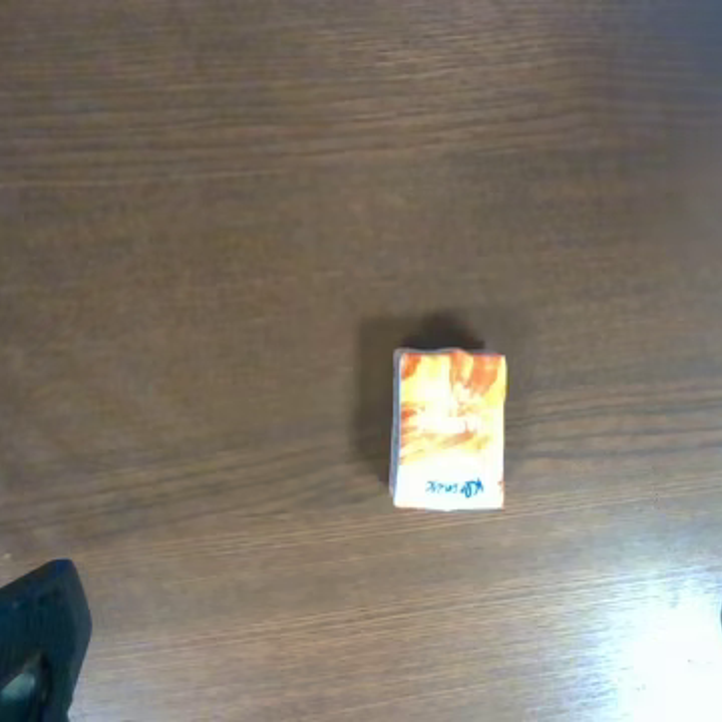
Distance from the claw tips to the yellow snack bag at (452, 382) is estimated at 21.4cm.
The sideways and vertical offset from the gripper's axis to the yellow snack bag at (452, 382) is 1.9cm right and 7.1cm down.
